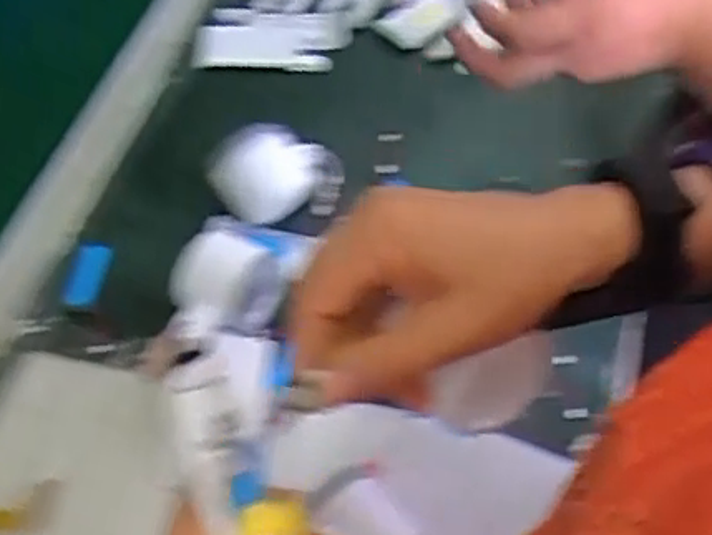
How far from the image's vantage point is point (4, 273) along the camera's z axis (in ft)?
2.340

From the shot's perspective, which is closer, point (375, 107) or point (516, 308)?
point (516, 308)

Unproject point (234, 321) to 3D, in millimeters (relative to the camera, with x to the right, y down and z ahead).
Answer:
(-80, 36, 606)

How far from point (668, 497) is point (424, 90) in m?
0.539

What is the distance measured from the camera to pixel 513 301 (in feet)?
1.127

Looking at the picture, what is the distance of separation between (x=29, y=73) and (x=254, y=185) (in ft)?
0.827

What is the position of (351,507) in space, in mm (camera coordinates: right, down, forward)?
(-3, 130, 498)

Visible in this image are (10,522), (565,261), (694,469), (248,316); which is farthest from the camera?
(248,316)

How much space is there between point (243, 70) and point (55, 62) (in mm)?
162

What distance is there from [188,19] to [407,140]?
0.228m

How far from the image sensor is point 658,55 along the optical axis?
0.619 m

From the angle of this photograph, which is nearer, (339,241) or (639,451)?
(639,451)

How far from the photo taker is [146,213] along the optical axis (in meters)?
0.645

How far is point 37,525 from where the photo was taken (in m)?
0.535

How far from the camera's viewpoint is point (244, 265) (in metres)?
0.614

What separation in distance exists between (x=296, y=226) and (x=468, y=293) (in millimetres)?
350

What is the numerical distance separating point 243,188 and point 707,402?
1.443ft

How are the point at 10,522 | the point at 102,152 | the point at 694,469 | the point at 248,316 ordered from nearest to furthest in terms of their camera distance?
1. the point at 694,469
2. the point at 10,522
3. the point at 248,316
4. the point at 102,152

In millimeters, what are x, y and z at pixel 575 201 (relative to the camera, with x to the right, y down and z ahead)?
(86, -26, 365)

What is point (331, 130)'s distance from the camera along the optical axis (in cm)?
72.6

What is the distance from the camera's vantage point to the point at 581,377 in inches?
24.33

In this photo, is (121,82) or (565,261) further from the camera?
(121,82)

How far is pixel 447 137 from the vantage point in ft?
2.392
